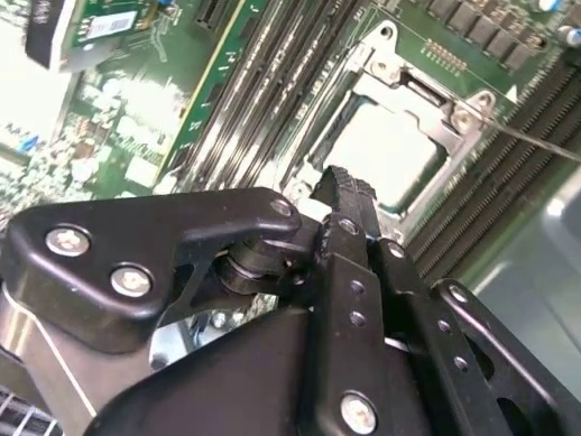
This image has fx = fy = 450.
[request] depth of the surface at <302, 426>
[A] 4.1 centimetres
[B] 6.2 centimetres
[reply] [B] 6.2 centimetres
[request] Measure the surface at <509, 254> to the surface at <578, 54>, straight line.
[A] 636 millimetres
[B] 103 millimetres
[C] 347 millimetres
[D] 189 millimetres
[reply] [B] 103 millimetres
